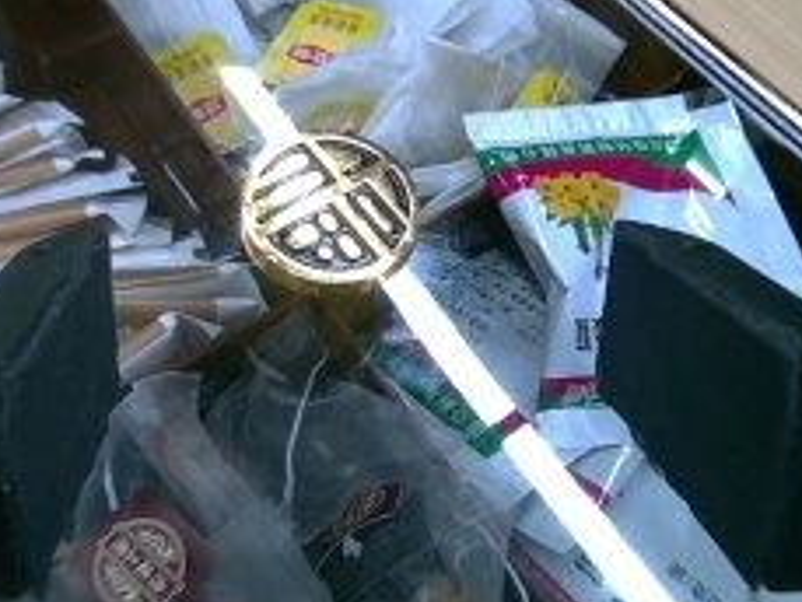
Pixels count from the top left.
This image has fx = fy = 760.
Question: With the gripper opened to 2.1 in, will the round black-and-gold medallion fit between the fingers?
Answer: Yep

